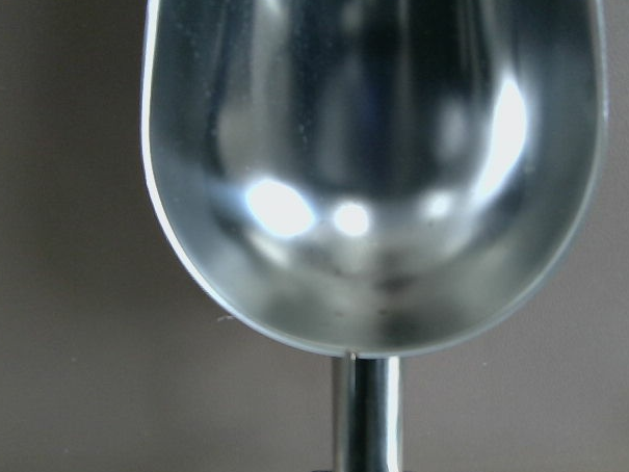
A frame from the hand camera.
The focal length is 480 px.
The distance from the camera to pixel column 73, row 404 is 18.5 centimetres.
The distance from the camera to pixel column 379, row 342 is 10.9 centimetres.
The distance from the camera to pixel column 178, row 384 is 18.2 centimetres.
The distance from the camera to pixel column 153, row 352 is 17.6 centimetres.
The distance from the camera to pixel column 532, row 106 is 12.8 centimetres.
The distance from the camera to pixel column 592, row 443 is 19.7 centimetres.
